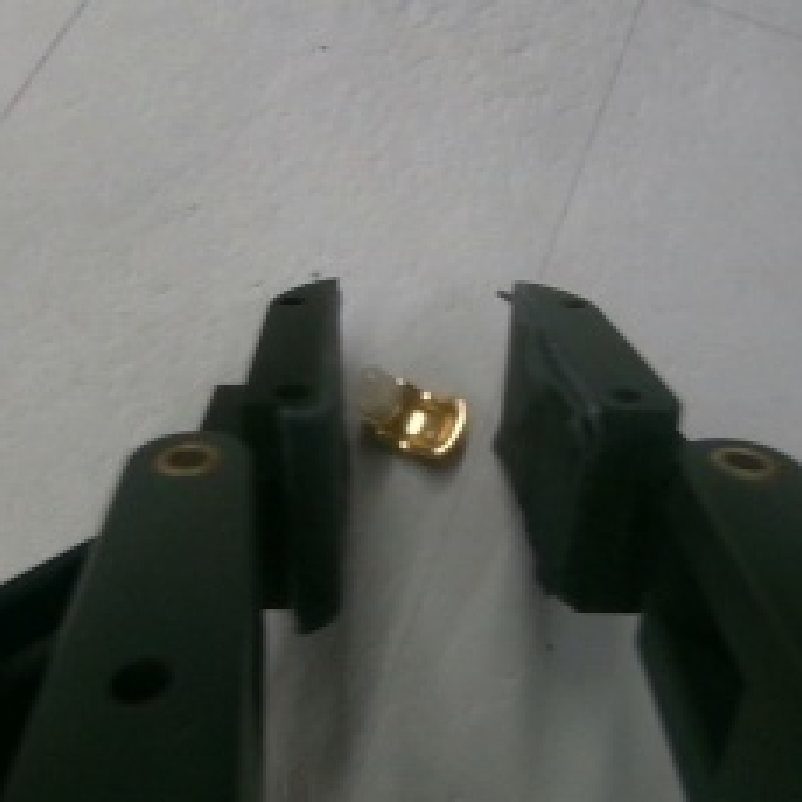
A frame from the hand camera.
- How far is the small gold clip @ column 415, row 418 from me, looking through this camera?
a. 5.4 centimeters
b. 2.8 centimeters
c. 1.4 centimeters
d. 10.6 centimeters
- d. 10.6 centimeters
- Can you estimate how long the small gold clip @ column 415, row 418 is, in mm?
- 15 millimeters
